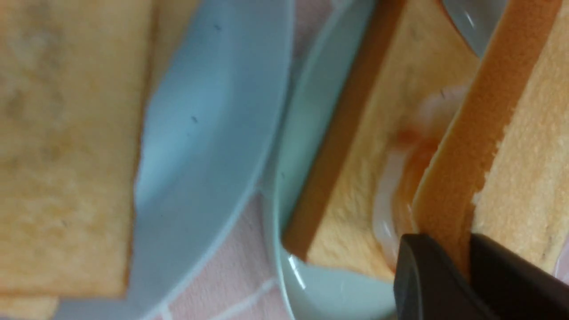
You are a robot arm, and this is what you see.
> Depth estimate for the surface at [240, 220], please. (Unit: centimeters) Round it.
14 cm
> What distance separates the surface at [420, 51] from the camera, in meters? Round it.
0.16 m
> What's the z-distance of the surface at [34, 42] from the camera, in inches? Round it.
3 in
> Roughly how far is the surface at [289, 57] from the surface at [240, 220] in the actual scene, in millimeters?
61 mm
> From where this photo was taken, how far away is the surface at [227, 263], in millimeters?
146 mm
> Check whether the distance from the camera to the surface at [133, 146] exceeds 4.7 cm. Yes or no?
yes
